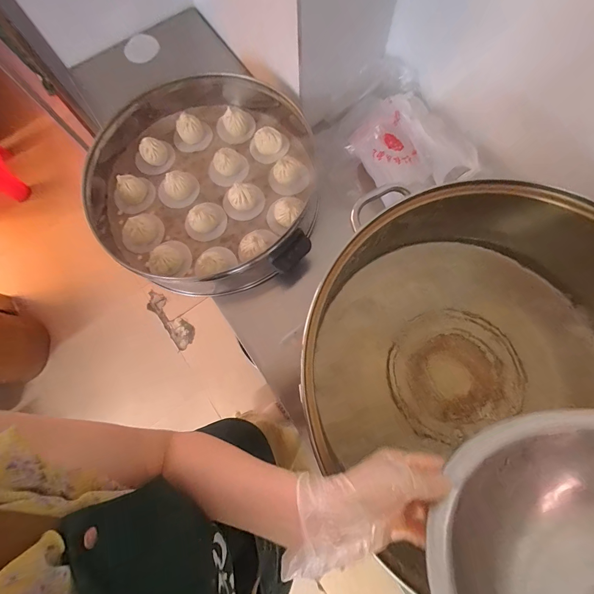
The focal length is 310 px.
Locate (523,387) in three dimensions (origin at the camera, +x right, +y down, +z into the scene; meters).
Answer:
(0.374, 0.149, 0.507)

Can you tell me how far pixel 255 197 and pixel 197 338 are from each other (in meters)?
0.959

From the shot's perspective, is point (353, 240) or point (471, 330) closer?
point (353, 240)

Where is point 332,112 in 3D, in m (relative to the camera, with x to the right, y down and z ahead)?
(0.091, -0.470, 0.784)

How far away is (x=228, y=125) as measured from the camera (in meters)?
0.764

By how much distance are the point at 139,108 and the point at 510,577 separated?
1016 millimetres

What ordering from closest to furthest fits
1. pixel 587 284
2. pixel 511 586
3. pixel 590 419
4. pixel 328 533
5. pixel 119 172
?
pixel 328 533
pixel 511 586
pixel 590 419
pixel 587 284
pixel 119 172

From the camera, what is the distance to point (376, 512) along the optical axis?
244 millimetres

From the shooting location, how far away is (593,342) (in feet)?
1.660

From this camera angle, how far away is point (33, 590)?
165 millimetres

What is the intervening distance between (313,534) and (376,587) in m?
1.307

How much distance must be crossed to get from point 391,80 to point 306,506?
2.842ft

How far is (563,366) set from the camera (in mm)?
516

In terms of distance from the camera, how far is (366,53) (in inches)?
27.10

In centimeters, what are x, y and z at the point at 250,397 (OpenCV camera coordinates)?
(-20.7, 44.8, 137.0)

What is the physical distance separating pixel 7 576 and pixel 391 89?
95.1 centimetres

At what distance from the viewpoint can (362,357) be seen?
0.540 metres

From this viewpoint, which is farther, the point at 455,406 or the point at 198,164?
the point at 198,164

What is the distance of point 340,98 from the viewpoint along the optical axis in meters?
0.756

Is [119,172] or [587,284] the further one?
[119,172]

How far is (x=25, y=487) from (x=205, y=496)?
16.1 centimetres

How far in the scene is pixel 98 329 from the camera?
1488 millimetres

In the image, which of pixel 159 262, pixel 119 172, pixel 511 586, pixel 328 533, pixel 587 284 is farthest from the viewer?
pixel 119 172
